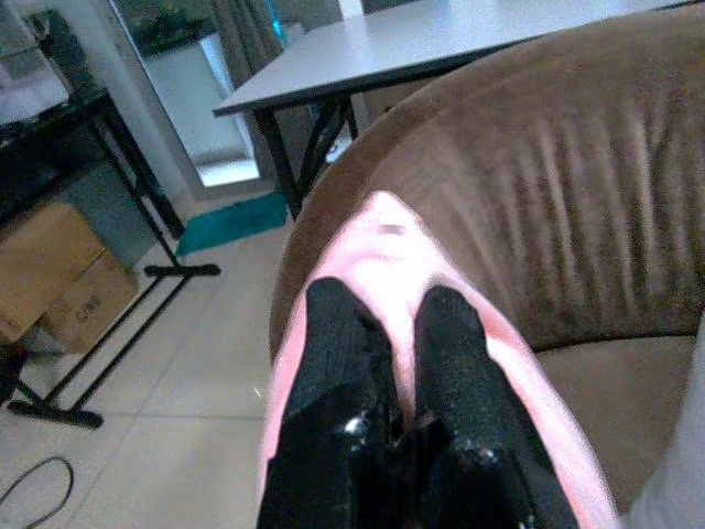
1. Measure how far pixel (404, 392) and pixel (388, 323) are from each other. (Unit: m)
0.012 m
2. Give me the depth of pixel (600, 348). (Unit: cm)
58.1 cm
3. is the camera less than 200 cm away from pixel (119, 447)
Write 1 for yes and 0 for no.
1
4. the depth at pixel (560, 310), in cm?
56.0 cm
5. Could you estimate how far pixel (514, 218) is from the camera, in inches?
20.7 in
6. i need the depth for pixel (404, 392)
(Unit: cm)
7.0 cm
